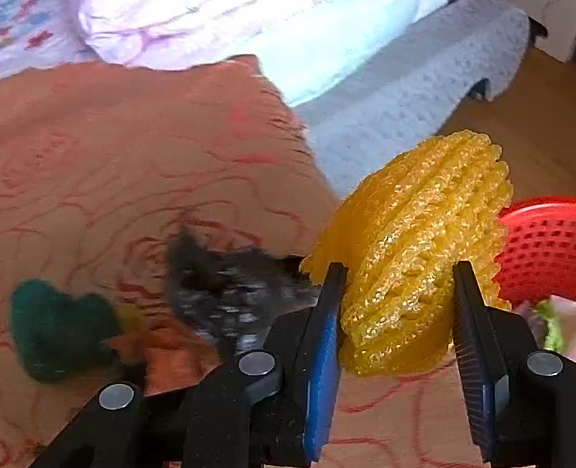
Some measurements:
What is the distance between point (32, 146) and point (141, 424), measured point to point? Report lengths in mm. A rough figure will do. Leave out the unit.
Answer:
313
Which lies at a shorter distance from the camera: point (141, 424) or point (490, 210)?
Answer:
point (141, 424)
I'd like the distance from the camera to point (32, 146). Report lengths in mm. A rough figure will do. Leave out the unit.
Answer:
317
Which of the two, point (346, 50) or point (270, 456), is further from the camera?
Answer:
point (346, 50)
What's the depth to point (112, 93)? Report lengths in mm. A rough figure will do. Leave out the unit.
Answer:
361
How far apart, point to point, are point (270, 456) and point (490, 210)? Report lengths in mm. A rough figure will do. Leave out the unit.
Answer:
90
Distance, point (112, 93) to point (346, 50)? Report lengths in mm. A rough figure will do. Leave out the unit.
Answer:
585
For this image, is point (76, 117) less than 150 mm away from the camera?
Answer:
nope
